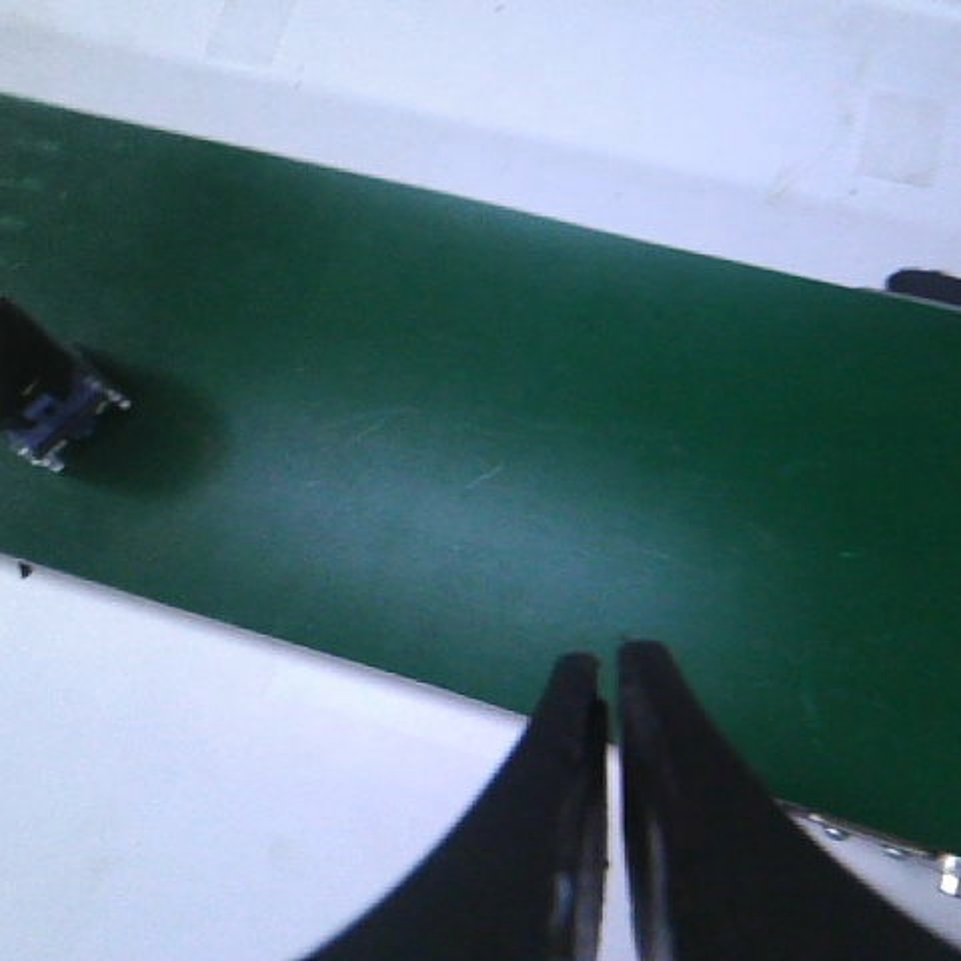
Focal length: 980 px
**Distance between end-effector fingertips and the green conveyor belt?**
184 mm.

